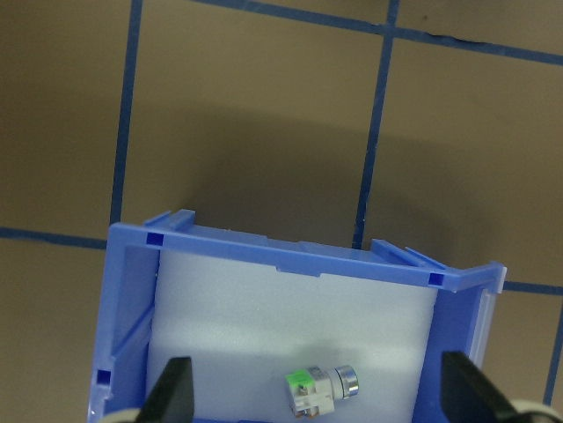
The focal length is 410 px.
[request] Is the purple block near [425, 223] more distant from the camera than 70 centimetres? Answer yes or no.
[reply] no purple block in this image
